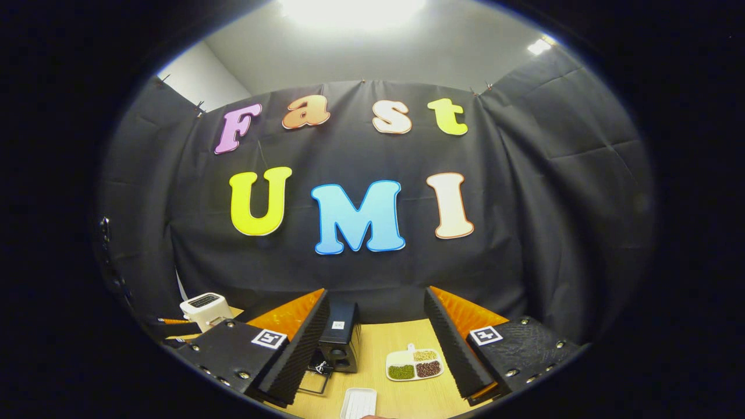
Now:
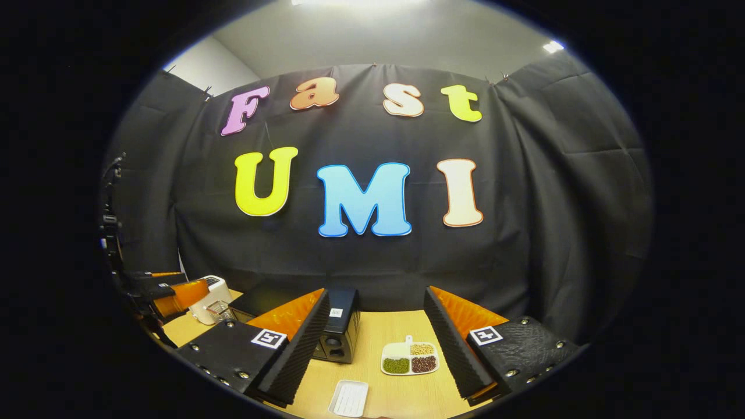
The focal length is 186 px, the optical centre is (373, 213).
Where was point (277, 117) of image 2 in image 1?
[270, 136]
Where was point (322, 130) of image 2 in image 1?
[314, 149]
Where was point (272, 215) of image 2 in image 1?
[269, 234]
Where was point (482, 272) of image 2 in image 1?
[477, 280]
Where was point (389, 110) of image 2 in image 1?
[378, 128]
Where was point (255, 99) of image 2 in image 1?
[247, 116]
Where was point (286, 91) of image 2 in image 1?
[278, 109]
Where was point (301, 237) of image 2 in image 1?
[298, 255]
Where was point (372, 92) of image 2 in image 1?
[361, 110]
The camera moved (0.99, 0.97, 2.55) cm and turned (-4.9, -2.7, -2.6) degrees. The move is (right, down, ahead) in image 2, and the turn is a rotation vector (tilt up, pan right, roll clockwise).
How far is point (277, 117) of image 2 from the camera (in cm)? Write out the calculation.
Same point in image 1: (270, 136)
Lens distortion: too large to triangulate
Estimated depth: about 65.0 cm
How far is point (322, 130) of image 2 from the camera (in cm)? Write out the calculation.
Same point in image 1: (314, 149)
Lens distortion: too large to triangulate
Estimated depth: about 66.4 cm
